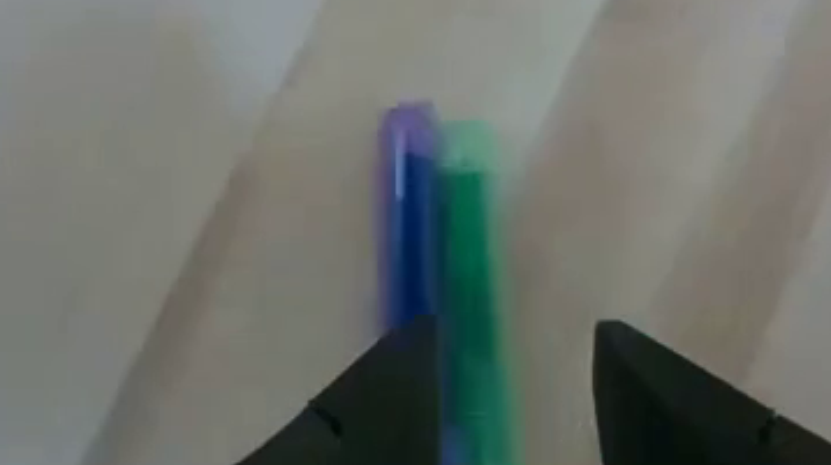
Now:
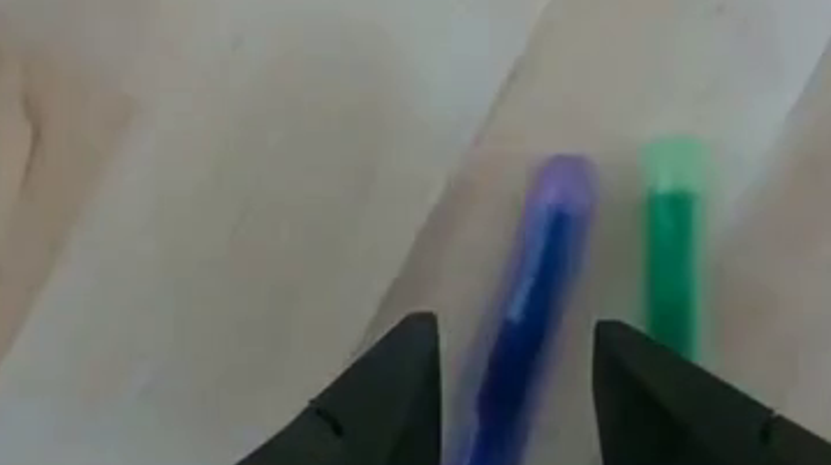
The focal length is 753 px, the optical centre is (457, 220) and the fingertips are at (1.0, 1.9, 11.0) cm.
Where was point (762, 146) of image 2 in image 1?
[531, 127]
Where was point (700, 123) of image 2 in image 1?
[471, 107]
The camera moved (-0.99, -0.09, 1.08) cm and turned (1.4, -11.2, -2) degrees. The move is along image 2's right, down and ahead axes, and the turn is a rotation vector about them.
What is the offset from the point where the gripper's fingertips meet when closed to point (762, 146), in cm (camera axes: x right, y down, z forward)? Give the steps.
Same point in image 1: (531, 127)
Lens distortion: small
Corrected for the turn = (531, 127) rotated by (-1.4, 11.2, 2) degrees = (687, 148)
Disparity in x = 687 - 762 = -75 px
Pixels from centre = 687 - 457 = 230 px
Depth = (focal length × move right - pixels from centre × move ahead) / disparity = (753 × (-0.99) - 230 × 1.08) / (-75) = (-745.47 - 248.4) / (-75) = -993.87 / (-75) = 13.3 cm
Right of the camera = (x - centre x) × depth / focal length = (762 - 457) × 13.3 / 753 = 5.4 cm
Down from the camera = (y - centre y) × depth / focal length = (146 - 220) × 13.3 / 753 = -1.3 cm
Offset = (right, down, depth) - fingertips = (5.4, -1.3, 13.3) - (1.0, 1.9, 11.0) = (4.4, -3.2, 2.3) cm
Between the fingers? no
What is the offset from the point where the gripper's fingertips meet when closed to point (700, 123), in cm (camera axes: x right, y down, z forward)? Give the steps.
Same point in image 1: (471, 107)
Lens distortion: small
Corrected for the turn = (471, 107) rotated by (-1.4, 11.2, 2) degrees = (624, 127)
Disparity in x = 624 - 700 = -76 px
Pixels from centre = 624 - 457 = 167 px
Depth = (focal length × move right - pixels from centre × move ahead) / disparity = (753 × (-0.99) - 167 × 1.08) / (-76) = (-745.47 - 180.36) / (-76) = -925.83 / (-76) = 12.2 cm
Right of the camera = (x - centre x) × depth / focal length = (700 - 457) × 12.2 / 753 = 3.9 cm
Down from the camera = (y - centre y) × depth / focal length = (123 - 220) × 12.2 / 753 = -1.6 cm
Offset = (right, down, depth) - fingertips = (3.9, -1.6, 12.2) - (1.0, 1.9, 11.0) = (2.9, -3.5, 1.2) cm
Between the fingers? no
